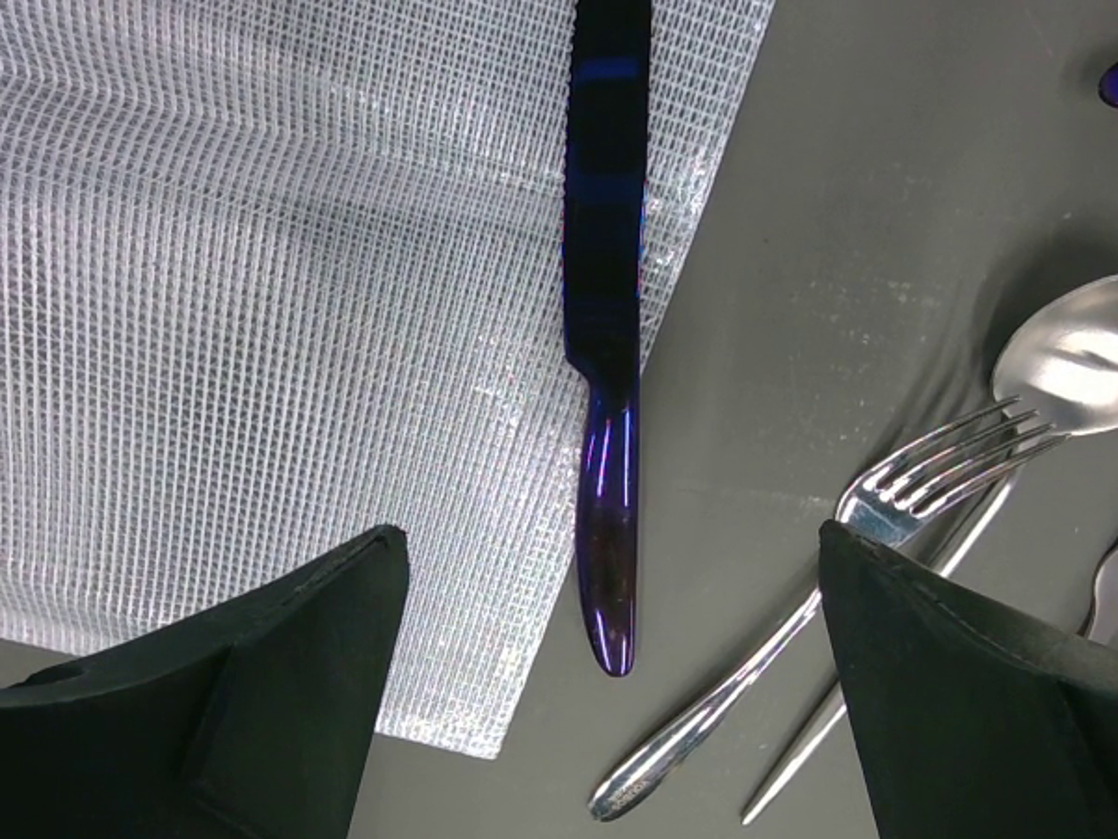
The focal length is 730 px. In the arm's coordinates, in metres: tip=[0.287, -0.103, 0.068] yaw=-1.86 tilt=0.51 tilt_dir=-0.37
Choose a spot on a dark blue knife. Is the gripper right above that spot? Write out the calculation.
Dark blue knife: at (609, 56)
Going straight down, the gripper lands at: (603, 454)
Offset right in the image ≈ 0.002 m
Offset up in the image ≈ 0.095 m
Image right, in the arm's axes = (cos(yaw), sin(yaw)) = (cos(-1.86), sin(-1.86)) = (-0.285, -0.958)
Image up, in the arm's axes = (-sin(yaw), cos(yaw)) = (0.958, -0.285)
Move = offset right × image right + offset up × image up = 0.002 × (-0.285, -0.958) + 0.095 × (0.958, -0.285) = (0.090, -0.029) m
New position = tip + move = (0.287, -0.103) + (0.090, -0.029) = (0.377, -0.132) m
Distance to move = √(0.090² + (-0.029)²) = 0.095 m
Lined up (within 0.02 m)? 0.095 ≥ 0.02, so no
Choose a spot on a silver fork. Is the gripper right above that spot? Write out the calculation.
Silver fork: at (940, 469)
Going straight down, the gripper lands at: (603, 454)
Offset right in the image ≈ 0.094 m
Offset up in the image ≈ -0.007 m
Image right, in the arm's axes = (cos(yaw), sin(yaw)) = (cos(-1.86), sin(-1.86)) = (-0.285, -0.958)
Image up, in the arm's axes = (-sin(yaw), cos(yaw)) = (0.958, -0.285)
Move = offset right × image right + offset up × image up = 0.094 × (-0.285, -0.958) + (-0.007) × (0.958, -0.285) = (-0.033, -0.088) m
New position = tip + move = (0.287, -0.103) + (-0.033, -0.088) = (0.254, -0.191) m
Distance to move = √((-0.033)² + (-0.088)²) = 0.094 m
Lined up (within 0.02 m)? 0.094 ≥ 0.02, so no
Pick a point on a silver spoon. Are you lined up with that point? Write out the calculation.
Silver spoon: at (1098, 361)
Going straight down, the gripper lands at: (603, 454)
Offset right in the image ≈ 0.119 m
Offset up in the image ≈ 0.027 m
Image right, in the arm's axes = (cos(yaw), sin(yaw)) = (cos(-1.86), sin(-1.86)) = (-0.285, -0.958)
Image up, in the arm's axes = (-sin(yaw), cos(yaw)) = (0.958, -0.285)
Move = offset right × image right + offset up × image up = 0.119 × (-0.285, -0.958) + 0.027 × (0.958, -0.285) = (-0.008, -0.122) m
New position = tip + move = (0.287, -0.103) + (-0.008, -0.122) = (0.279, -0.225) m
Distance to move = √((-0.008)² + (-0.122)²) = 0.122 m
Lined up (within 0.02 m)? 0.122 ≥ 0.02, so no
